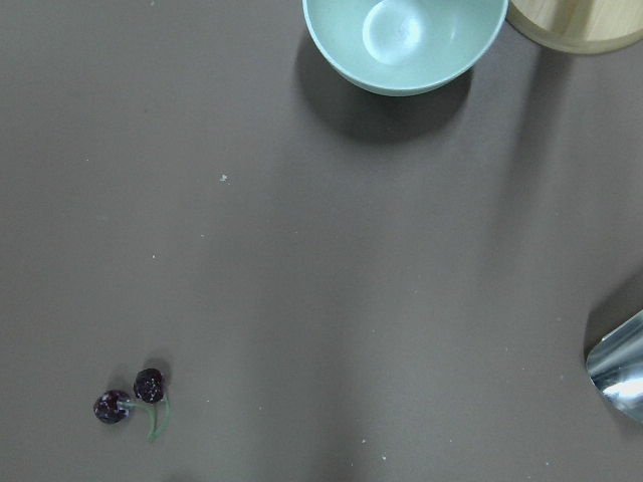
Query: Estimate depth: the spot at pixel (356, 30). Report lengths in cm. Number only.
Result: 35.4
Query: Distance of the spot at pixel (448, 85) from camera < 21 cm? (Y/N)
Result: N
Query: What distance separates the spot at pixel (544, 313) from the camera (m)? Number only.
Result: 0.345
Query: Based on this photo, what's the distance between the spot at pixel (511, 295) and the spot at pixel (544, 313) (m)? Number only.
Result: 0.027
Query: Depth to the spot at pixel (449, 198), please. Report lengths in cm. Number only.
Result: 35.4
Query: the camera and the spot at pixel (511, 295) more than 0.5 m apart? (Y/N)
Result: N
